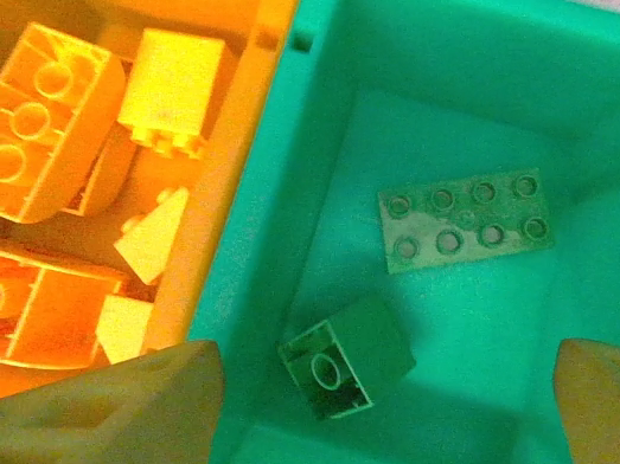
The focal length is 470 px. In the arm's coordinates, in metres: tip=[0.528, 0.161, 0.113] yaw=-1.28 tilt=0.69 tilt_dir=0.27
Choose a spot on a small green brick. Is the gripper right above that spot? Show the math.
Small green brick: at (350, 359)
Going straight down, the gripper lands at: (383, 337)
Gap right in the image ≈ -0.010 m
Gap up in the image ≈ -0.006 m
Image right, in the arm's axes = (cos(yaw), sin(yaw)) = (cos(-1.28), sin(-1.28)) = (0.287, -0.958)
Image up, in the arm's axes = (-sin(yaw), cos(yaw)) = (0.958, 0.287)
Move = gap right × image right + gap up × image up = -0.010 × (0.287, -0.958) + (-0.006) × (0.958, 0.287) = (-0.009, 0.008) m
New position = tip + move = (0.528, 0.161) + (-0.009, 0.008) = (0.519, 0.169) m
Distance to move = √((-0.009)² + 0.008²) = 0.012 m
Lined up (within 0.02 m)? 0.012 < 0.02, so yes
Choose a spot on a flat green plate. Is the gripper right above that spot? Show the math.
Flat green plate: at (466, 220)
Going straight down, the gripper lands at: (383, 337)
Gap right in the image ≈ 0.033 m
Gap up in the image ≈ 0.042 m
Image right, in the arm's axes = (cos(yaw), sin(yaw)) = (cos(-1.28), sin(-1.28)) = (0.287, -0.958)
Image up, in the arm's axes = (-sin(yaw), cos(yaw)) = (0.958, 0.287)
Move = gap right × image right + gap up × image up = 0.033 × (0.287, -0.958) + 0.042 × (0.958, 0.287) = (0.050, -0.020) m
New position = tip + move = (0.528, 0.161) + (0.050, -0.020) = (0.578, 0.141) m
Distance to move = √(0.050² + (-0.020)²) = 0.054 m
Lined up (within 0.02 m)? 0.054 ≥ 0.02, so no
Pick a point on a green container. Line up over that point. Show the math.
Green container: at (522, 15)
Going straight down, the gripper lands at: (383, 337)
Gap right in the image ≈ 0.039 m
Gap up in the image ≈ 0.089 m
Image right, in the arm's axes = (cos(yaw), sin(yaw)) = (cos(-1.28), sin(-1.28)) = (0.287, -0.958)
Image up, in the arm's axes = (-sin(yaw), cos(yaw)) = (0.958, 0.287)
Move = gap right × image right + gap up × image up = 0.039 × (0.287, -0.958) + 0.089 × (0.958, 0.287) = (0.096, -0.012) m
New position = tip + move = (0.528, 0.161) + (0.096, -0.012) = (0.624, 0.149) m
Distance to move = √(0.096² + (-0.012)²) = 0.097 m
Lined up before moving (within 0.02 m)? 0.097 ≥ 0.02, so no
